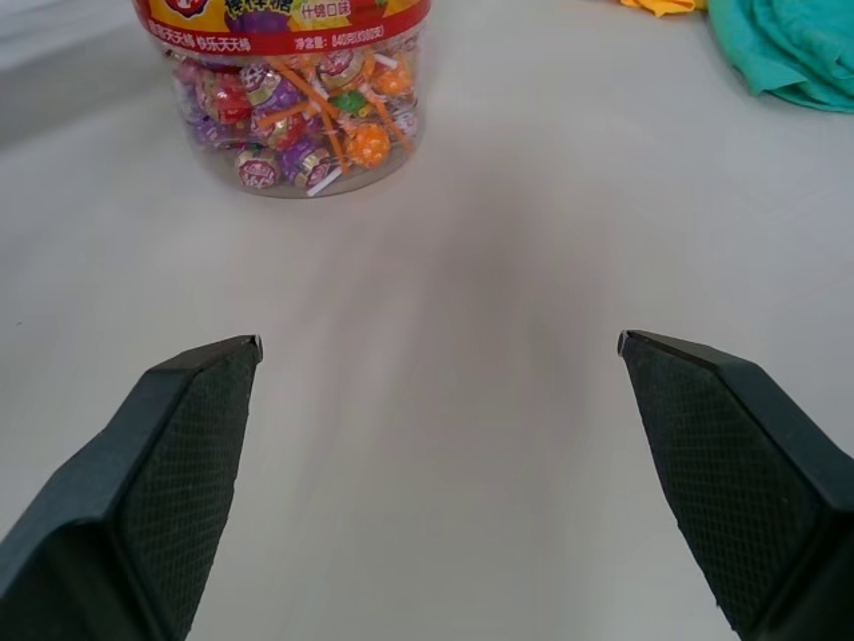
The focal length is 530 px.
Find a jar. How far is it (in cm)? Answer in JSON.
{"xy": [298, 90], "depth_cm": 23.3}
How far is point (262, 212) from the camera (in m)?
0.29
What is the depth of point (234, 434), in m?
0.09
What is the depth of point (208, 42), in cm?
21.4
